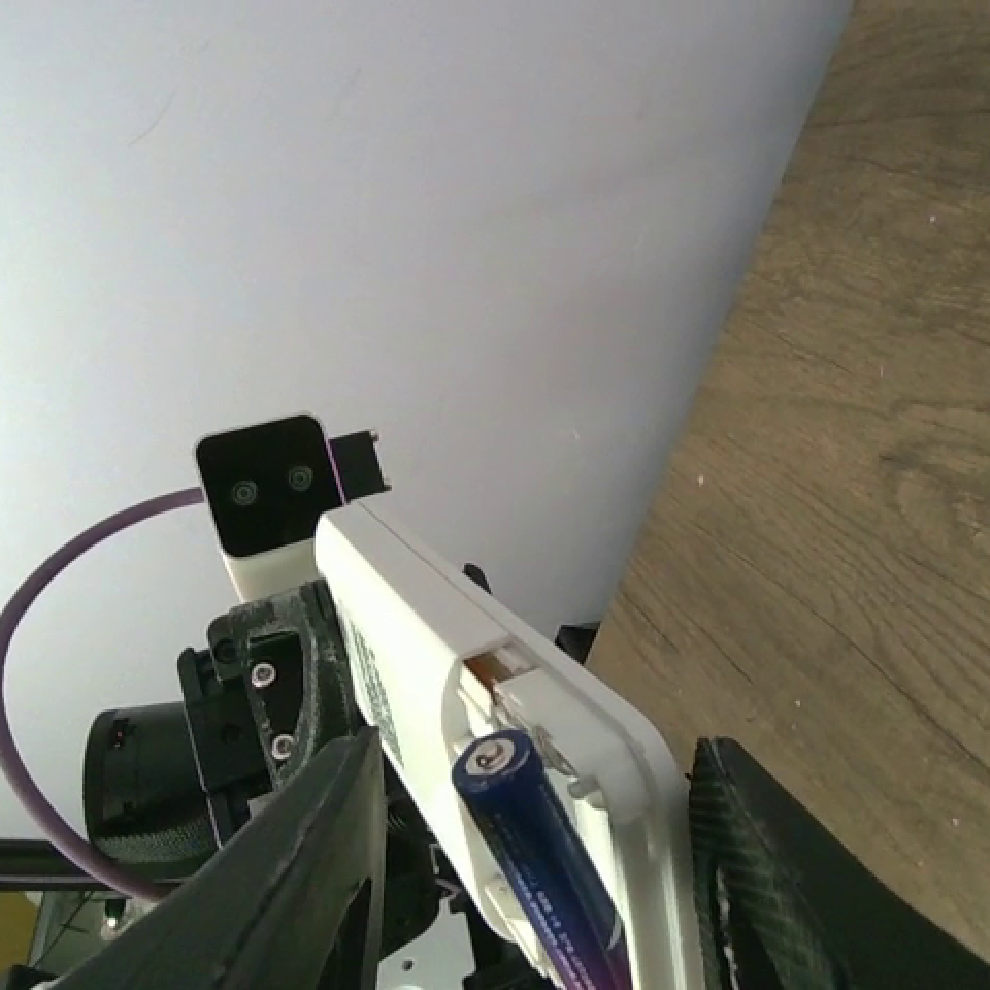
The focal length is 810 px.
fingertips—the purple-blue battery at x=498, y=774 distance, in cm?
0.9
